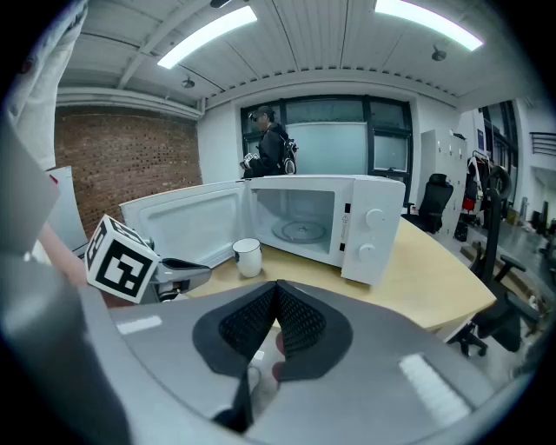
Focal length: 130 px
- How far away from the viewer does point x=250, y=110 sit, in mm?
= 2390
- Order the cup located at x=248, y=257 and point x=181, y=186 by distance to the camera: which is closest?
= cup located at x=248, y=257
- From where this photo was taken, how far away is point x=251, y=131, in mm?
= 2565
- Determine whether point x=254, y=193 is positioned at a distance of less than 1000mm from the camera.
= Yes
